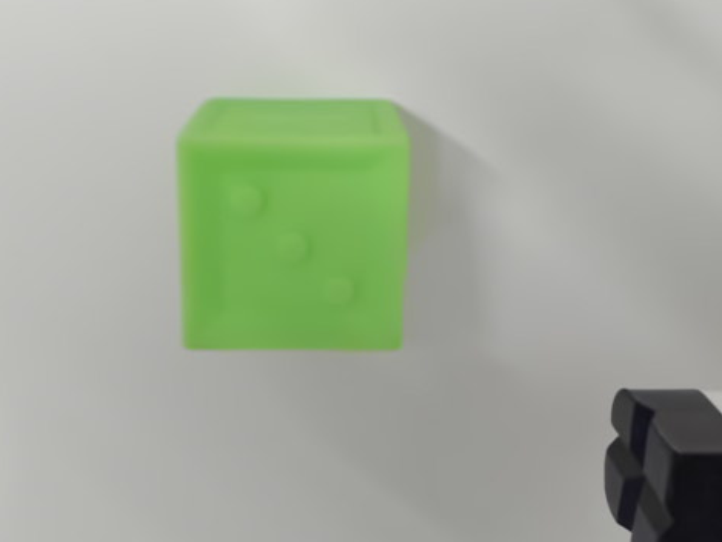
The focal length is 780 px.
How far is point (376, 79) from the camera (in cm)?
21.6
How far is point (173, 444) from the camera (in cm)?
24.7
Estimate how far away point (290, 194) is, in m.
0.167
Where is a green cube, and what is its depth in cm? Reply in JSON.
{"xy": [293, 187], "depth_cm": 16.6}
